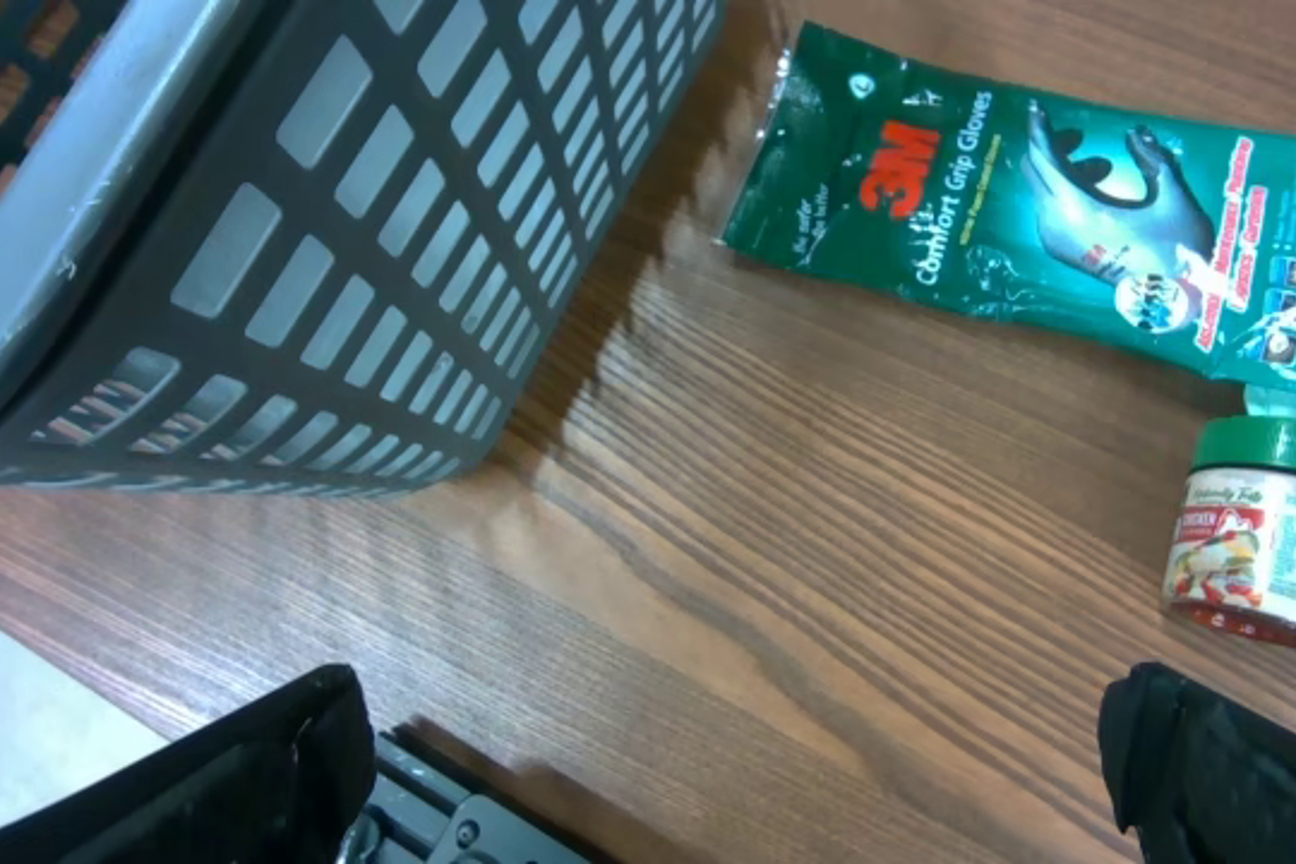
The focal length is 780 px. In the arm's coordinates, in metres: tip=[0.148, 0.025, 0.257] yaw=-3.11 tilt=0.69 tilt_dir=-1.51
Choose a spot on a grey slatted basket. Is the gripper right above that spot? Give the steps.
Grey slatted basket: pixel (306, 325)
Spot straight below the gripper: (759, 645)
Gap right in the image ≈ -0.109 m
Gap up in the image ≈ 0.079 m
Image right, in the arm's axes = (cos(yaw), sin(yaw)) = (cos(-3.11), sin(-3.11)) = (-1.000, -0.032)
Image up, in the arm's axes = (-sin(yaw), cos(yaw)) = (0.032, -1.000)
Move = gap right × image right + gap up × image up = -0.109 × (-1.000, -0.032) + 0.079 × (0.032, -1.000) = (0.112, -0.076) m
New position = tip + move = (0.148, 0.025) + (0.112, -0.076) = (0.260, -0.051) m
Length of the move = √(0.112² + (-0.076)²) = 0.135 m
Lined up (within 0.02 m)? 0.135 ≥ 0.02, so no
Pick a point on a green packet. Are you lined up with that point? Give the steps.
Green packet: pixel (1165, 236)
Spot straight below the gripper: (759, 645)
Gap right in the image ≈ 0.192 m
Gap up in the image ≈ 0.189 m
Image right, in the arm's axes = (cos(yaw), sin(yaw)) = (cos(-3.11), sin(-3.11)) = (-1.000, -0.032)
Image up, in the arm's axes = (-sin(yaw), cos(yaw)) = (0.032, -1.000)
Move = gap right × image right + gap up × image up = 0.192 × (-1.000, -0.032) + 0.189 × (0.032, -1.000) = (-0.186, -0.195) m
New position = tip + move = (0.148, 0.025) + (-0.186, -0.195) = (-0.038, -0.170) m
Length of the move = √((-0.186)² + (-0.195)²) = 0.269 m
Lined up (within 0.02 m)? 0.269 ≥ 0.02, so no
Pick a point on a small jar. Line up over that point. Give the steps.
Small jar: pixel (1266, 562)
Spot straight below the gripper: (759, 645)
Gap right in the image ≈ 0.200 m
Gap up in the image ≈ 0.034 m
Image right, in the arm's axes = (cos(yaw), sin(yaw)) = (cos(-3.11), sin(-3.11)) = (-1.000, -0.032)
Image up, in the arm's axes = (-sin(yaw), cos(yaw)) = (0.032, -1.000)
Move = gap right × image right + gap up × image up = 0.200 × (-1.000, -0.032) + 0.034 × (0.032, -1.000) = (-0.199, -0.040) m
New position = tip + move = (0.148, 0.025) + (-0.199, -0.040) = (-0.051, -0.015) m
Length of the move = √((-0.199)² + (-0.040)²) = 0.203 m
Lined up already (within 0.02 m)? 0.203 ≥ 0.02, so no
